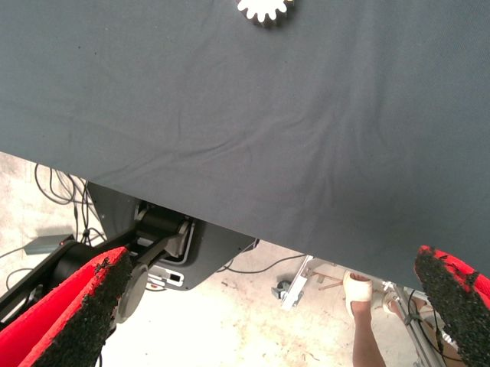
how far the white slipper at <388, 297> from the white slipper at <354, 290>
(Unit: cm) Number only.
15.4
